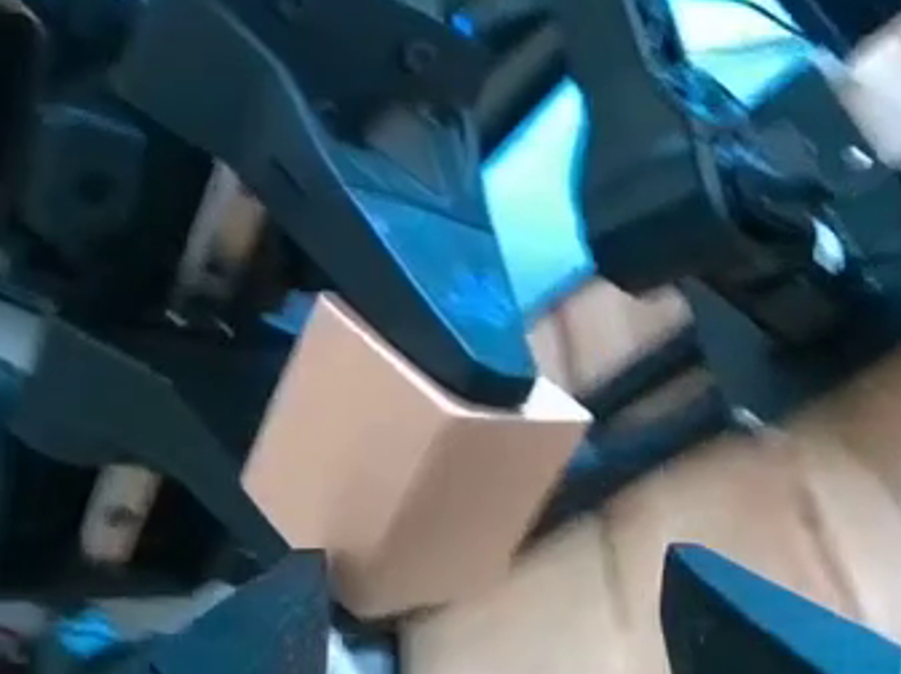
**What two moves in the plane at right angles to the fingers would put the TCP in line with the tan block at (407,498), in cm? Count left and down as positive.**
+1.2, -1.2

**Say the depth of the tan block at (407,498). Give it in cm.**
10.4

